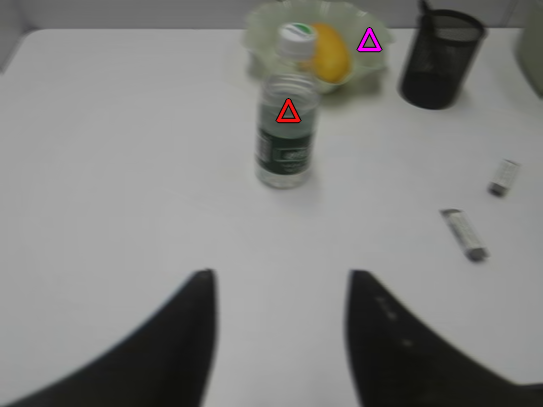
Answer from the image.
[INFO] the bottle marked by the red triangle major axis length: 17.2cm
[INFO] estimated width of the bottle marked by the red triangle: 5.4cm
